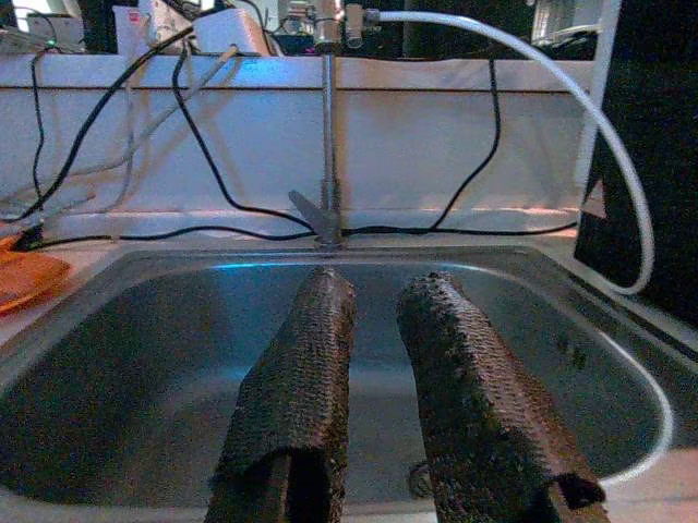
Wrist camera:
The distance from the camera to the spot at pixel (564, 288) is 45 cm.
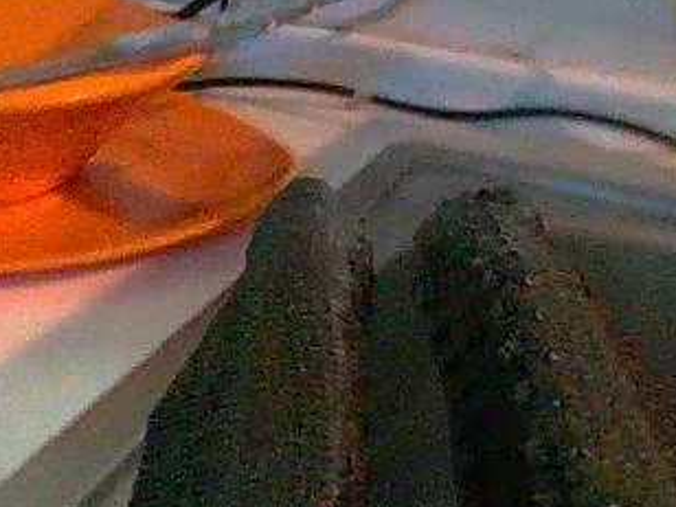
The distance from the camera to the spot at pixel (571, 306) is 8 cm.
